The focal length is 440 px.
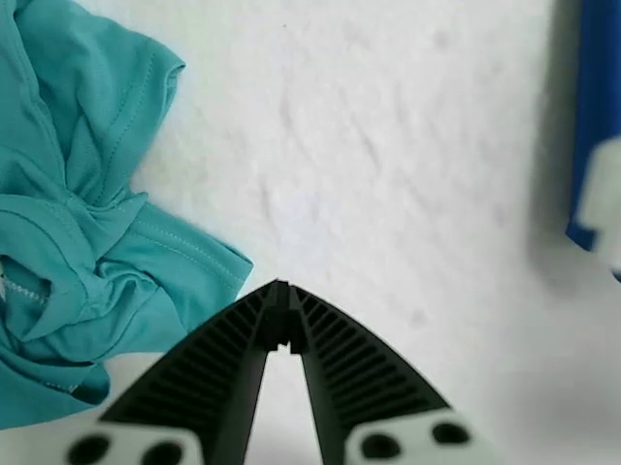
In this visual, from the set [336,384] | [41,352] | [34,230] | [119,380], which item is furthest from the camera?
[119,380]

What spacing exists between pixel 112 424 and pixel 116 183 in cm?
13.9

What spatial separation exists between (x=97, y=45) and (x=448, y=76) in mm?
154

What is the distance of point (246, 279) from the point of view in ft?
0.727

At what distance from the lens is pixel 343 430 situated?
7.9 centimetres

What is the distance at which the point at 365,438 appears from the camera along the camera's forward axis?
74 mm

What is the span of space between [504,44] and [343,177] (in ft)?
0.299

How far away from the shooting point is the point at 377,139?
0.205 m

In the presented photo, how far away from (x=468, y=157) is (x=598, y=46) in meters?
0.066

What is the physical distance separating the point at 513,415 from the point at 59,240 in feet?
0.780

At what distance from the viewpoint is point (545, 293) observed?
220mm

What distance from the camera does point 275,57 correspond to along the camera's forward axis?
0.198 metres

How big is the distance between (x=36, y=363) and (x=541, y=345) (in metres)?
0.244

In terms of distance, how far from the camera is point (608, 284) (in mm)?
217

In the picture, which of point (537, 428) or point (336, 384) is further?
point (537, 428)

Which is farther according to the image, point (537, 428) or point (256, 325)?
point (537, 428)

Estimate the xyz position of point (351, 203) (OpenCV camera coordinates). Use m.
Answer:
(0.020, -0.015, 0.212)

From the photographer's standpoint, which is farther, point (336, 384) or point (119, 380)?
point (119, 380)

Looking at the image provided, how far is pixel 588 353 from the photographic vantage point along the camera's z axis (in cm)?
22.6

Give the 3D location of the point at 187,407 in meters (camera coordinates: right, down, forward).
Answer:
(-0.023, 0.033, 0.084)

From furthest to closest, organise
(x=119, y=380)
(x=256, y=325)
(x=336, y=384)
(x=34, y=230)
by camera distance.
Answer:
(x=119, y=380)
(x=34, y=230)
(x=256, y=325)
(x=336, y=384)

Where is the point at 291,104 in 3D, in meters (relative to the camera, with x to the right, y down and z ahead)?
(-0.008, -0.060, 0.203)

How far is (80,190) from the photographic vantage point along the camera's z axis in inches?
7.73
